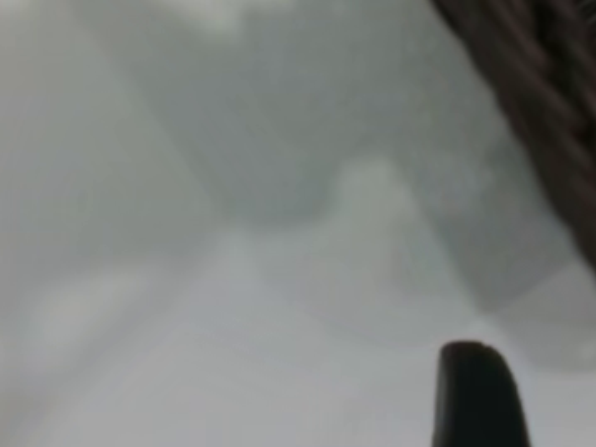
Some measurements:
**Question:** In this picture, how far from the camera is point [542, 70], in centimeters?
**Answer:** ~17.6cm.

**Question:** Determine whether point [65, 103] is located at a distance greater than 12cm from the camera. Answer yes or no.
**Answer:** Yes.

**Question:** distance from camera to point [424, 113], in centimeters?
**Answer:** ~27.9cm.

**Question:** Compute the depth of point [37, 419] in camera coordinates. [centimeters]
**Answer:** ~27.3cm.

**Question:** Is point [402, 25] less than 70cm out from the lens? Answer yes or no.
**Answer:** Yes.

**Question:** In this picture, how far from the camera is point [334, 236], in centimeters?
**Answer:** ~28.1cm.

